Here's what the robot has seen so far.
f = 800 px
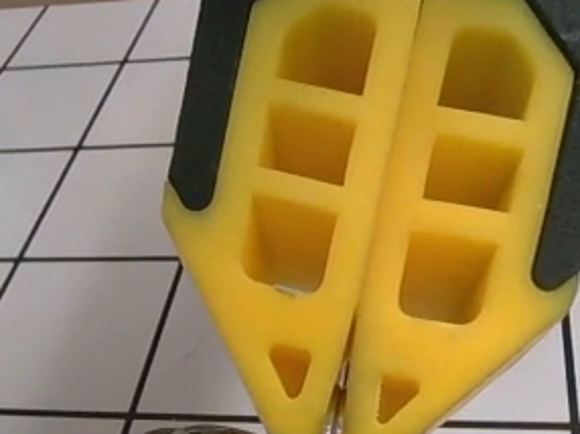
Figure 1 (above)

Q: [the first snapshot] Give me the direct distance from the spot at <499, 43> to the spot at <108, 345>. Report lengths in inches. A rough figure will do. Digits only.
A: 14
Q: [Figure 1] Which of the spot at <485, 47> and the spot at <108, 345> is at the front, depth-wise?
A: spot at <485, 47>
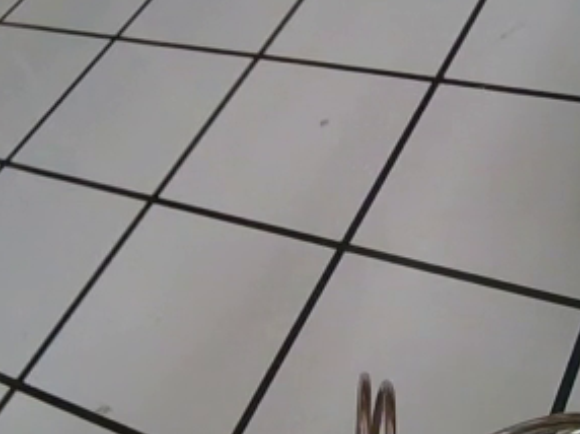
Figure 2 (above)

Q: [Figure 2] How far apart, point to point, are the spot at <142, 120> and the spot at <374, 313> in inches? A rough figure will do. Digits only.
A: 7
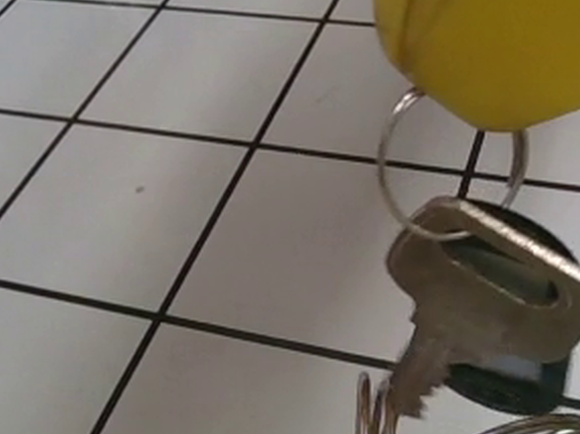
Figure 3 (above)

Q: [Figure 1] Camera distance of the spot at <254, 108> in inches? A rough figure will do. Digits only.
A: 4
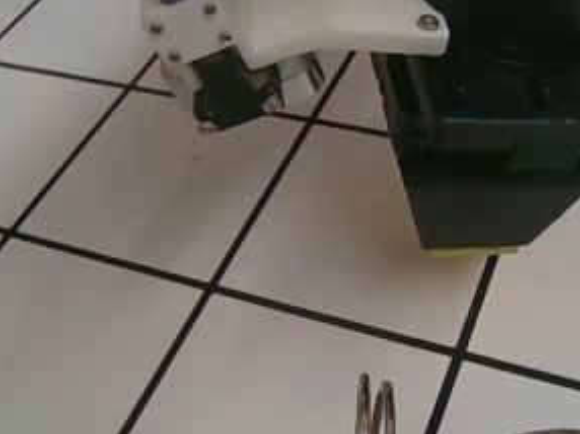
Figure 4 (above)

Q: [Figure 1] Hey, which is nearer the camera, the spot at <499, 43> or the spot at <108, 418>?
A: spot at <499, 43>
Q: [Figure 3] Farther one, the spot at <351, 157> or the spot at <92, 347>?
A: spot at <351, 157>
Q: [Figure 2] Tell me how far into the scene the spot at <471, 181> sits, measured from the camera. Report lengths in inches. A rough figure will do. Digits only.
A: 13
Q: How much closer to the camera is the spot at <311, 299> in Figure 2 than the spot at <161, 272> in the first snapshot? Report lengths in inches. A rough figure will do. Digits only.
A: 5
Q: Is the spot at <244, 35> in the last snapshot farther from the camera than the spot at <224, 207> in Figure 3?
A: No
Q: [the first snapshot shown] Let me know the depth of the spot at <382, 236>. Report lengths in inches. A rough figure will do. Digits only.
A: 4
